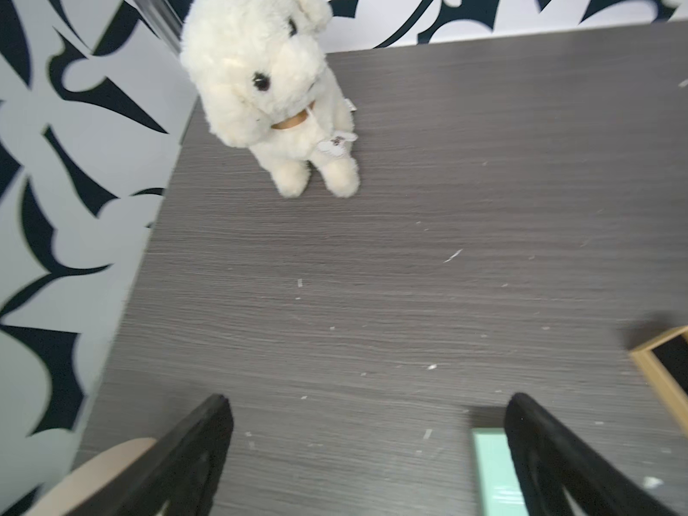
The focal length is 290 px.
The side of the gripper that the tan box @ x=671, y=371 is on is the right.
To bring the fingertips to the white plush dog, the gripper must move 87 mm to the left, 111 mm up and 205 mm forward.
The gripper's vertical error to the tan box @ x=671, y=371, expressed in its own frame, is 113 mm down.
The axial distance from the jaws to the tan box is 113 mm.
